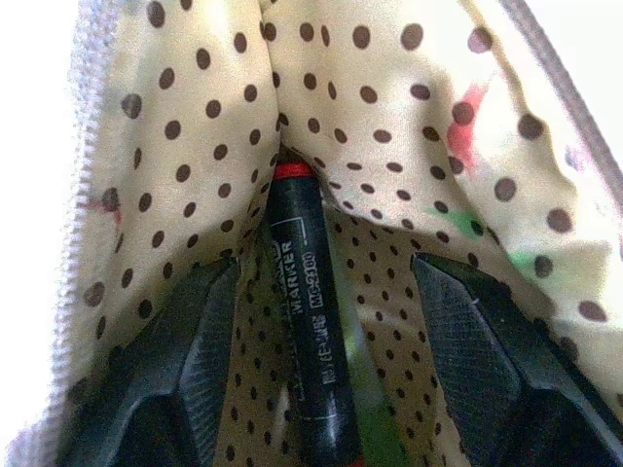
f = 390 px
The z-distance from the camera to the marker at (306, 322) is 13.1 centimeters.
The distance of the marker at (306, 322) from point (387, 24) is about 9.3 centimeters.
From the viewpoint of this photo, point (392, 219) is 11.3 centimeters away.
